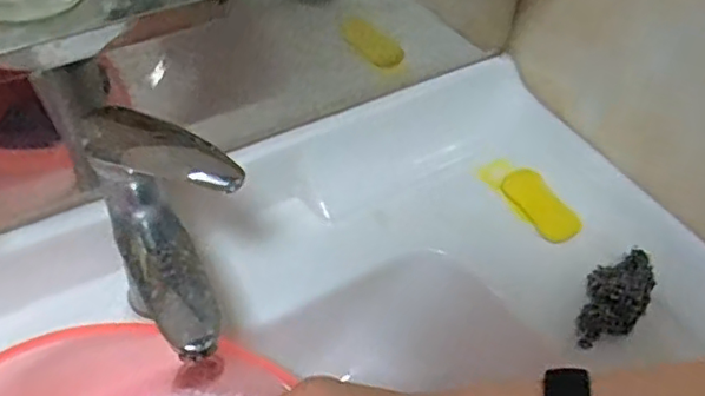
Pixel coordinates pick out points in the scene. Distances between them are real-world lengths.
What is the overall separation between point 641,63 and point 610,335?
23.0cm

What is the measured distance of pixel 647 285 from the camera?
0.589 meters

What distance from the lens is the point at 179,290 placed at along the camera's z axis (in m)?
0.440

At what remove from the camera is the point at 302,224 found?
0.642 m

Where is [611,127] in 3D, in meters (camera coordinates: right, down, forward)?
(0.236, -0.064, 0.659)

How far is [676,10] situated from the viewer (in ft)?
1.857

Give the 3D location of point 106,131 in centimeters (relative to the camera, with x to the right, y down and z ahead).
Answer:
(-15.3, -4.1, 44.8)

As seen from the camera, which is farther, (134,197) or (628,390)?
(134,197)

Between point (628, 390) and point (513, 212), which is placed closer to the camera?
point (628, 390)

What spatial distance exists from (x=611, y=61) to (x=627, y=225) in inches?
5.69

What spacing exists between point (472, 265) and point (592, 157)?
16.5cm

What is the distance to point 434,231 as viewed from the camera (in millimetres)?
646

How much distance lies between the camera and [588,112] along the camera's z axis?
26.57 inches

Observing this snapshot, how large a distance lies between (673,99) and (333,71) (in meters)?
0.284

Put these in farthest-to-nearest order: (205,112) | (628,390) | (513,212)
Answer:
(513,212) → (205,112) → (628,390)

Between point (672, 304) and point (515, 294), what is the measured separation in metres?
0.124

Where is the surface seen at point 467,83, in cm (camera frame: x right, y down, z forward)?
(11.2, -11.2, 70.2)

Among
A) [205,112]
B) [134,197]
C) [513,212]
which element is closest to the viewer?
[134,197]

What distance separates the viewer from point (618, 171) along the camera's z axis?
0.668m

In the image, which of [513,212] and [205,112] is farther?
[513,212]

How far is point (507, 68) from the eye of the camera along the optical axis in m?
0.736

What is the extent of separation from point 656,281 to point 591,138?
15.7cm

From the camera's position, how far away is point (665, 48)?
587mm
